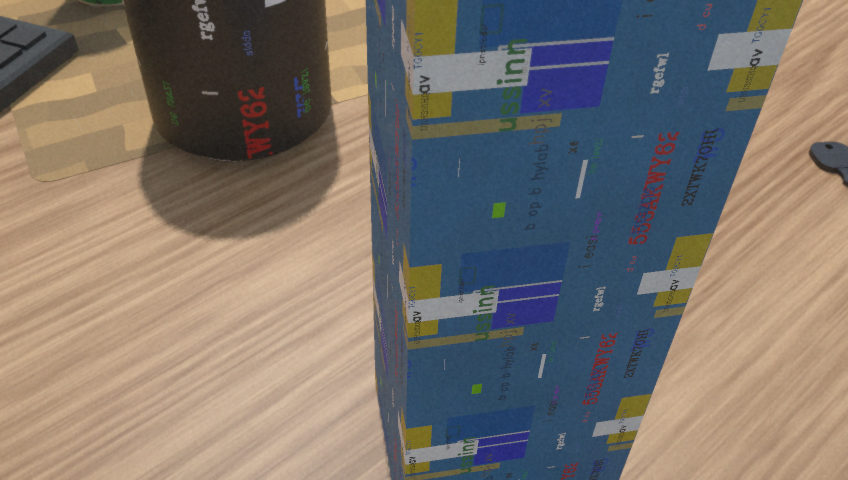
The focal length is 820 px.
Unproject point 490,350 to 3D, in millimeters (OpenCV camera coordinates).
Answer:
(16, 26, 191)

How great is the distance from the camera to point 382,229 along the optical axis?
0.698 feet

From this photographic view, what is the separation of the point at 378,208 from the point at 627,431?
0.308ft

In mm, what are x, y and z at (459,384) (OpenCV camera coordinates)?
(9, 35, 199)

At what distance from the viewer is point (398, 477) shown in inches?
9.70

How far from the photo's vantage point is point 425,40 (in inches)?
5.12

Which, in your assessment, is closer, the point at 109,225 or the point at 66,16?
the point at 109,225

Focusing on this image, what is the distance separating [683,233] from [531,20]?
0.220 ft

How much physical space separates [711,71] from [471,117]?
4.4 centimetres

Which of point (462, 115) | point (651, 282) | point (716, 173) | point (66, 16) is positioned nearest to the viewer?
point (462, 115)

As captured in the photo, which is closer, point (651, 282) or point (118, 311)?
point (651, 282)

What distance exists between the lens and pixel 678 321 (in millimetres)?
197

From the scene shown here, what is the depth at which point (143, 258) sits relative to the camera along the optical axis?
34.6cm

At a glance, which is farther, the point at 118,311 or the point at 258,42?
the point at 258,42

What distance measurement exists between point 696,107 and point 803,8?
430 millimetres

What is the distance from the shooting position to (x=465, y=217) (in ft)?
0.522

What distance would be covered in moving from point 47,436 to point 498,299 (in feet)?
0.621

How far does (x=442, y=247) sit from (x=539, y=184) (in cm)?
2.3

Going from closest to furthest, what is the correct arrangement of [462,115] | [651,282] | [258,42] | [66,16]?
[462,115] → [651,282] → [258,42] → [66,16]

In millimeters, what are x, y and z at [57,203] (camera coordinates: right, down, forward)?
(-165, -16, 369)

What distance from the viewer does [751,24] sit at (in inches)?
5.48

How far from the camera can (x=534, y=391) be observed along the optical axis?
0.678ft

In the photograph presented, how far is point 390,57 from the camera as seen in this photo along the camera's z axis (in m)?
0.160
